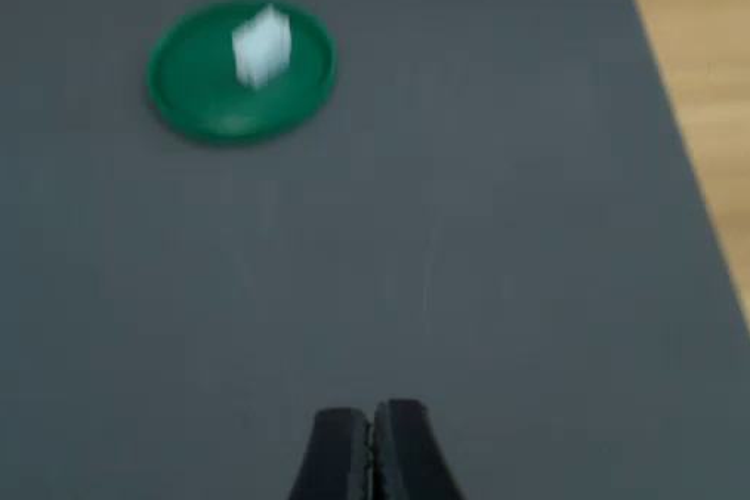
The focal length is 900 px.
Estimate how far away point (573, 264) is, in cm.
35.6
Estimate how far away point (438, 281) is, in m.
0.36
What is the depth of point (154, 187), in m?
0.40
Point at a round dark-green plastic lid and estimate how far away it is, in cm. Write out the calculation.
Position in the image: (197, 90)
Endpoints: (148, 70), (335, 70)
Span in pixels = 335 − 148 = 187 px
Physical span ≈ 8.8 cm
Distance from the camera = focal length × physical span ÷ span in pixels = 900 × 8.8 ÷ 187 = 42.4 cm
